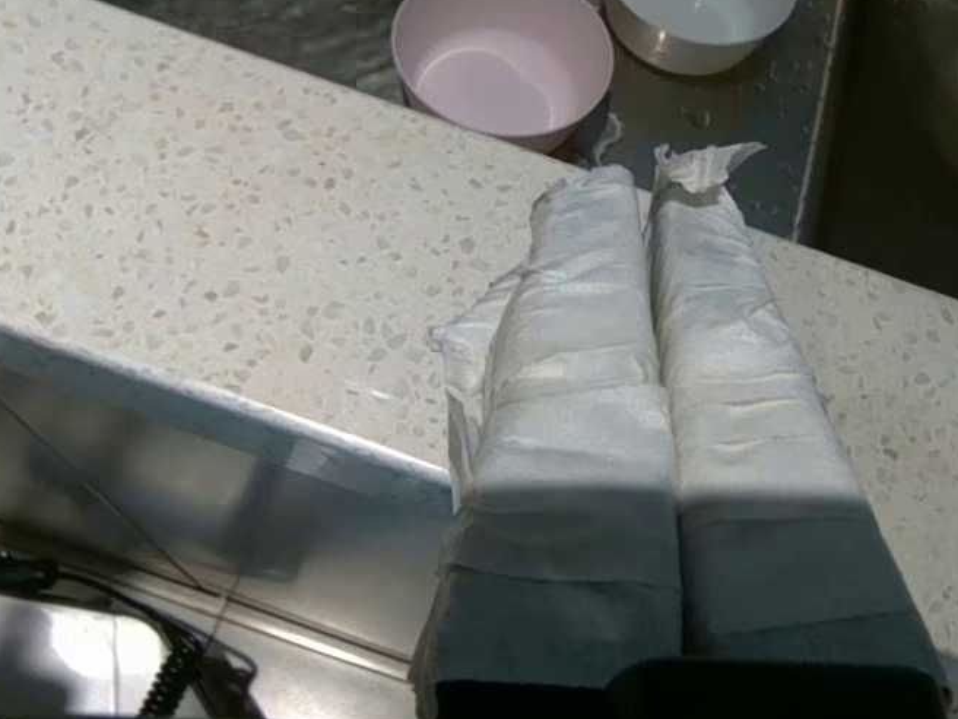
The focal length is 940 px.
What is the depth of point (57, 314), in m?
0.225
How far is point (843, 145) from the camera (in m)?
0.543
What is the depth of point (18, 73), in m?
0.253
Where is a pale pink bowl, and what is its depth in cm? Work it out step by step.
Position in the image: (501, 37)
Edge pixels: (397, 14), (608, 84)
Apparent size = sqrt((608 - 397)^2 + (84 - 14)^2) = 222 px
True size: about 12.5 cm
Distance from the camera = focal length * true size / apparent size = 940 * 12.5 / 222 = 52.9 cm
